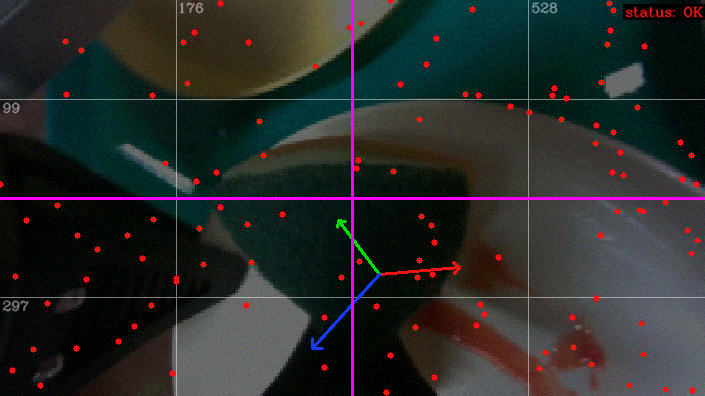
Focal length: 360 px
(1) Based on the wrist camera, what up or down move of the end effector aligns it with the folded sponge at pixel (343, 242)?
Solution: Up by 37mm.
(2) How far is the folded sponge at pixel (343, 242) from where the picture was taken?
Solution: 64mm.
